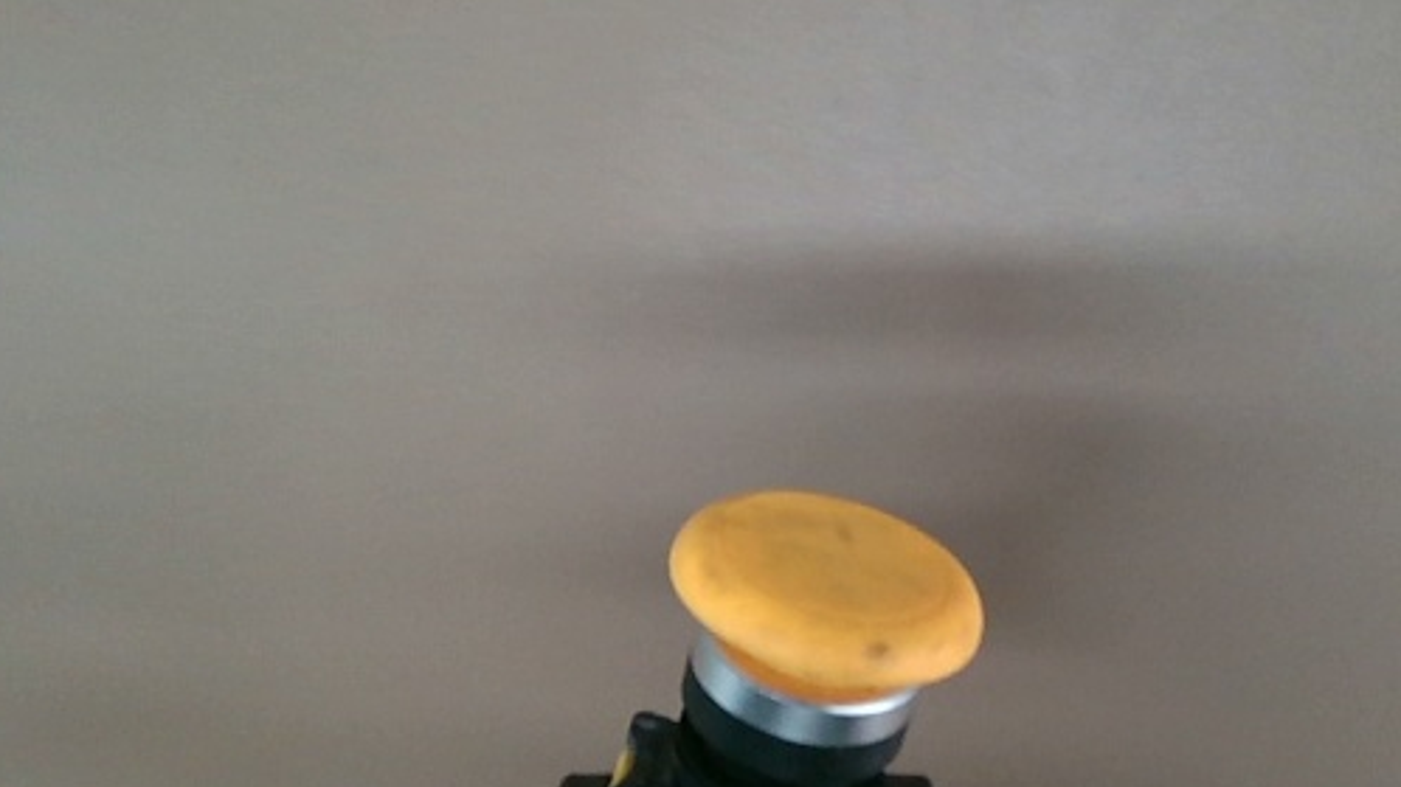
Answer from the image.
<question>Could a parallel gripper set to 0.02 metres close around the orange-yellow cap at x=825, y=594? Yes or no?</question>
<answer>no</answer>
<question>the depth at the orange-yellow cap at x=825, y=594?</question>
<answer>13.4 centimetres</answer>
